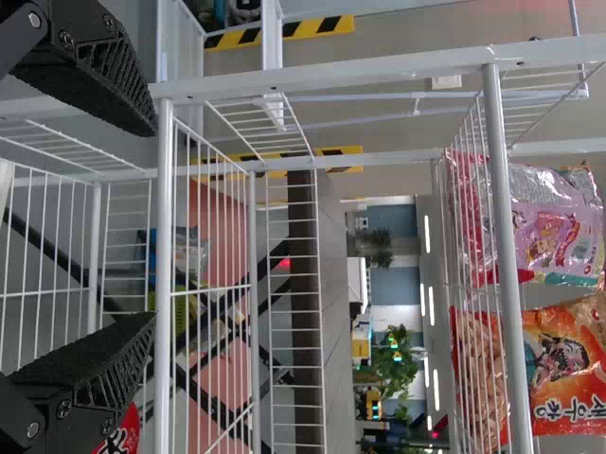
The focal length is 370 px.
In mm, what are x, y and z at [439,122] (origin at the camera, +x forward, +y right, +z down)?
(1498, 555, -409)

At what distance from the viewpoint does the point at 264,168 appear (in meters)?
0.558

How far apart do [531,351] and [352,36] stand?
1513mm

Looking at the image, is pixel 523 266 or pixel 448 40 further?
pixel 448 40

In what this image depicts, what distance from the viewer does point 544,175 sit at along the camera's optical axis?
502mm

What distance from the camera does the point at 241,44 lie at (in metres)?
1.705

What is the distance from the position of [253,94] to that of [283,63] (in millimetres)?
1477

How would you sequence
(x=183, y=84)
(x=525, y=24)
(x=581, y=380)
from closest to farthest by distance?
(x=183, y=84)
(x=581, y=380)
(x=525, y=24)

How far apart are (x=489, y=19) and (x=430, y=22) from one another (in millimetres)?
232

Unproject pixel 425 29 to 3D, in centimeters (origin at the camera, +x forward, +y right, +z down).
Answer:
(156.0, 52.1, -82.0)

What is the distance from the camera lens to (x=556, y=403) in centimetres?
44.9

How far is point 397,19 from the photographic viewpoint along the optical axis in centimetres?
158.9

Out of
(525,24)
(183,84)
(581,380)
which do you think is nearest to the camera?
(183,84)

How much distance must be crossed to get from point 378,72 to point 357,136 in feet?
4.290

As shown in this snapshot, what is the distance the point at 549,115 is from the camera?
142.0cm

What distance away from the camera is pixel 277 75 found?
0.998 feet

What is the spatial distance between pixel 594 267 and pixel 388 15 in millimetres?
1484

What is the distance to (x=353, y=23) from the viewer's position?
162.6 cm

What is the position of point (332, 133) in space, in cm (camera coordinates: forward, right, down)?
(158.5, 12.9, -38.2)

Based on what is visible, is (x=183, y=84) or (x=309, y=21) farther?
(x=309, y=21)

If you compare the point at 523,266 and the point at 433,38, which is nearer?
the point at 523,266

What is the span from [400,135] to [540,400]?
4.017 ft

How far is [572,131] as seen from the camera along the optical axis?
1395 mm
